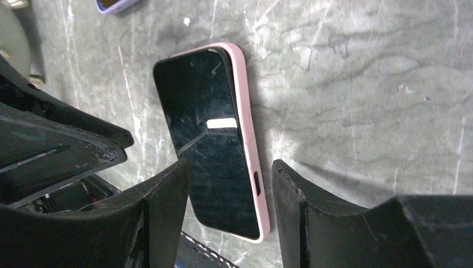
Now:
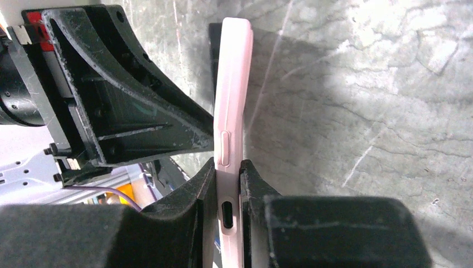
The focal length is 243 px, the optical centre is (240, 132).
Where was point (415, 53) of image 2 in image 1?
[292, 59]
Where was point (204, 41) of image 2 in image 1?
[149, 75]
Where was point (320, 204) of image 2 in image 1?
on the gripper
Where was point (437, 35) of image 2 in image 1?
[300, 45]
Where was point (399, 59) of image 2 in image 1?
[284, 64]
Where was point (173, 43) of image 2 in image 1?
[121, 83]
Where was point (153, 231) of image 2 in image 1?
on the gripper
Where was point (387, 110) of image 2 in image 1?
[287, 100]
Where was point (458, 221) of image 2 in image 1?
[345, 168]
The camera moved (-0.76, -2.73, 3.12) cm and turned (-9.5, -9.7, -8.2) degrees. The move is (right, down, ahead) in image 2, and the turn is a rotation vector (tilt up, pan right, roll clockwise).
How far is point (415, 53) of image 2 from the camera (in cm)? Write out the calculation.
Same point in image 1: (292, 59)
Lens distortion: small
Without the rotation = (292, 59) rotated by (9.5, 9.7, 8.2) degrees = (357, 19)
Disparity in x = 357 − 415 = -58 px
Pixels from centre = 357 − 240 = 117 px
Depth = (focal length × move right − pixels from centre × move ahead) / disparity = (243 × (-0.76) − 117 × 3.12) / (-58) = (-184.68 − 365.04) / (-58) = -549.72 / (-58) = 9.5 cm
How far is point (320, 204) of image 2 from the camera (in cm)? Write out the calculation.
Same point in image 1: it moves with the camera, so can't triangulate
Depth ≈ 3.4 cm
